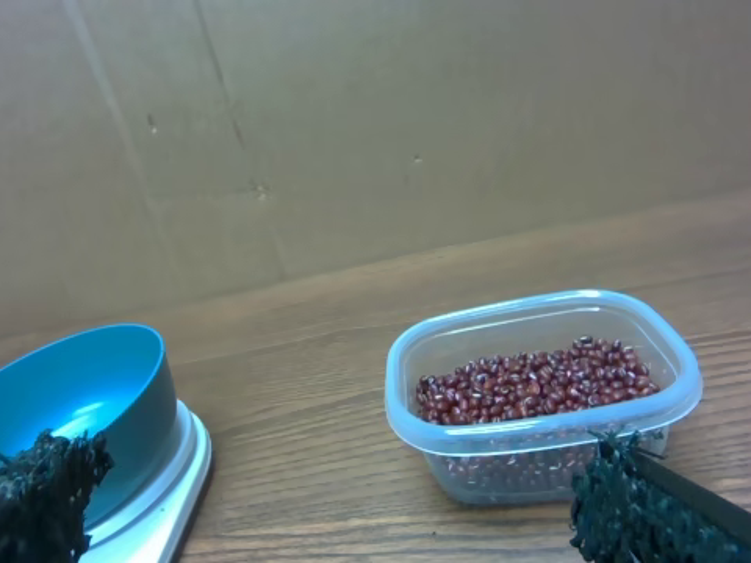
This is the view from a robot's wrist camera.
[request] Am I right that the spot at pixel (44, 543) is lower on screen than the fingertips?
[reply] Yes.
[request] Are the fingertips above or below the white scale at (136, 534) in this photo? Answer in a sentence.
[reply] In the photo, the fingertips are above the white scale at (136, 534).
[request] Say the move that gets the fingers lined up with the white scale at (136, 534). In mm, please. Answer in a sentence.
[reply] To center the white scale on the tool axis, the gripper moves 127 millimetres left and 198 millimetres down.
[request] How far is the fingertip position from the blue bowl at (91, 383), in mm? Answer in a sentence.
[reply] The blue bowl is located 371 millimetres from the end effector's fingertips.
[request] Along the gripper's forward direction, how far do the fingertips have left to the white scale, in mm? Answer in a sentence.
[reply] The remaining forward travel before the fingers are even with the white scale is 143 millimetres.
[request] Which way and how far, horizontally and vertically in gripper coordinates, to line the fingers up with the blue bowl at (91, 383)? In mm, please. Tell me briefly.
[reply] Move 203 millimetres left and 172 millimetres down.
